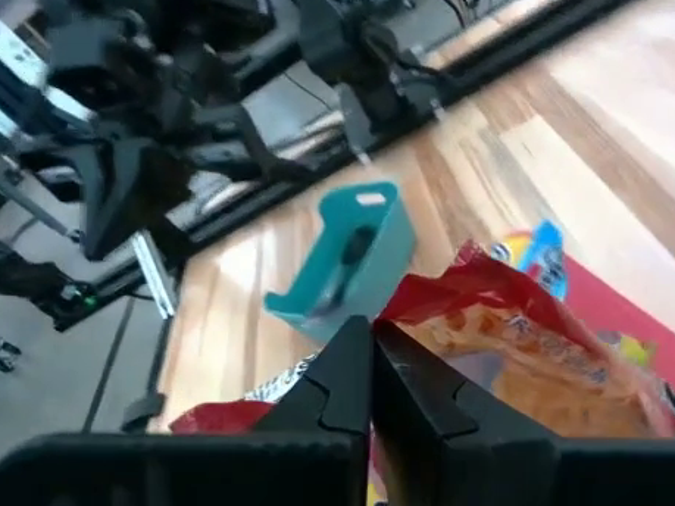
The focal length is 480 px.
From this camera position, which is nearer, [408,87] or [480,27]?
[408,87]

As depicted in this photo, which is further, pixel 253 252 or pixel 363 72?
pixel 253 252

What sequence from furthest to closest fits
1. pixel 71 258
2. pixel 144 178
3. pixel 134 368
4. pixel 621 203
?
pixel 71 258, pixel 134 368, pixel 621 203, pixel 144 178

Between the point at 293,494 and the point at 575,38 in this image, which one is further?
the point at 575,38

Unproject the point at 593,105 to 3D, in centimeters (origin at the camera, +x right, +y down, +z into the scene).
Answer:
(24.4, -14.1, 46.1)

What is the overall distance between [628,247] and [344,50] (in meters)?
0.348

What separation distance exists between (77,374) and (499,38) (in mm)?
2721

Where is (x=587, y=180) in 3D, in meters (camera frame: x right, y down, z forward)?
(0.209, -0.061, 0.404)

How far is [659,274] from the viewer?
1.049 ft

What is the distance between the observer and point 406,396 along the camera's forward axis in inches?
2.83

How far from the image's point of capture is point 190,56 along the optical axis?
366 millimetres

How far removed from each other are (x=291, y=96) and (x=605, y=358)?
3.264 feet

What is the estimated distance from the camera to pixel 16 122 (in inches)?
21.88

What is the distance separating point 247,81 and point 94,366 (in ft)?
6.858

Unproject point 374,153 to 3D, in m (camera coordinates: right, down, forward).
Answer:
(0.047, -0.127, 0.617)

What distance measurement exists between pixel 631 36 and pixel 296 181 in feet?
1.351

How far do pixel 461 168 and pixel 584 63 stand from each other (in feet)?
0.560

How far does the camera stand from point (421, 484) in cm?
6.7

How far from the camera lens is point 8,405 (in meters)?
2.771

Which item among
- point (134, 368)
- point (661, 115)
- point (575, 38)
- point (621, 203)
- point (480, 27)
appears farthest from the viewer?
point (134, 368)

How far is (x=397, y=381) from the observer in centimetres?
7.6

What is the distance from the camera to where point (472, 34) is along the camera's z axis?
2.183 feet

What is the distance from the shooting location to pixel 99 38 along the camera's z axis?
28.2 cm
